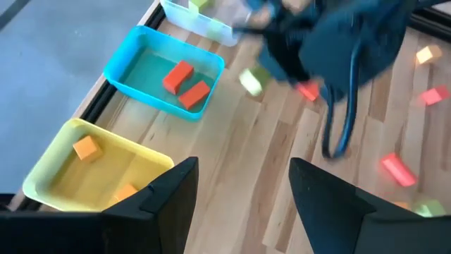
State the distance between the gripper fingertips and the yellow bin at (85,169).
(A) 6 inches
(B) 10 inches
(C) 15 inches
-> C
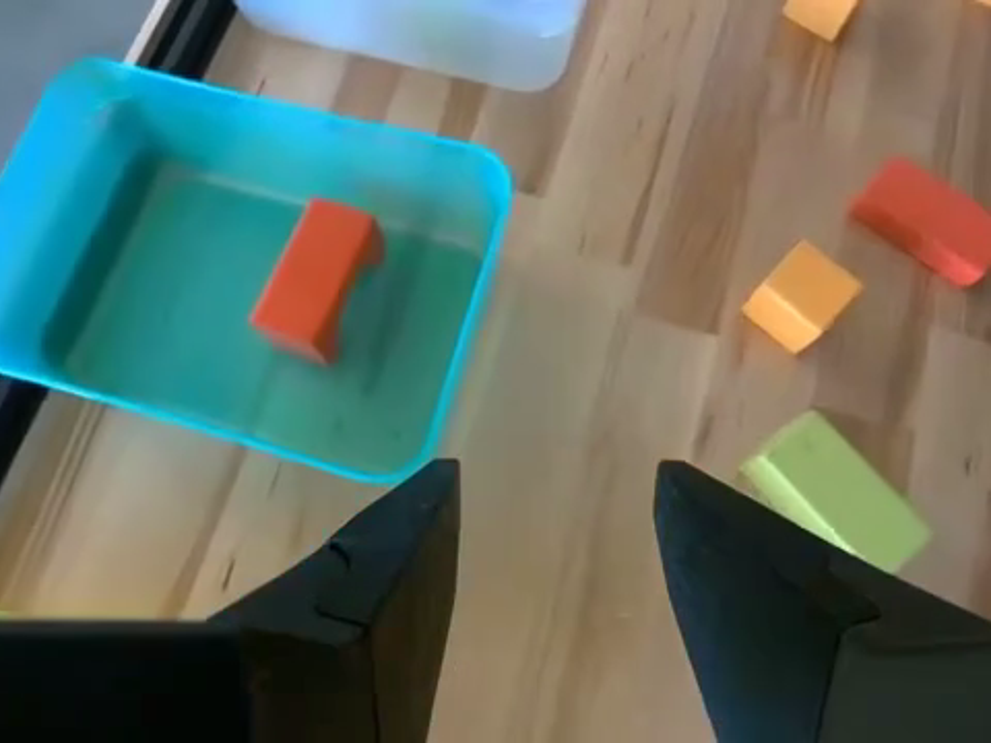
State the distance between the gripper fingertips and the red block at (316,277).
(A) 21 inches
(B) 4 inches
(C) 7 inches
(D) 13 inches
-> C
